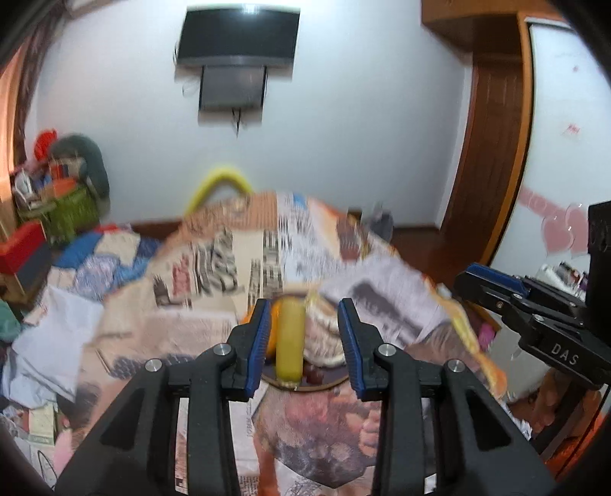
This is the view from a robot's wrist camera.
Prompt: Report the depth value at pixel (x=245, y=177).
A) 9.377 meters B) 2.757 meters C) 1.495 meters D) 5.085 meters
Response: C

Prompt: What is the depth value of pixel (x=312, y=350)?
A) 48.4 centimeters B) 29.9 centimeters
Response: B

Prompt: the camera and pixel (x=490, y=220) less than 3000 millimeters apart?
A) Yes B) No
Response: A

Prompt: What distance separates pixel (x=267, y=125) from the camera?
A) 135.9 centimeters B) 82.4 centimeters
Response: A

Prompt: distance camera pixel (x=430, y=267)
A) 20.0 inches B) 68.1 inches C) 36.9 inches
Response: B

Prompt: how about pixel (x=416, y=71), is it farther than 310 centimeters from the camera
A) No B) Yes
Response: A

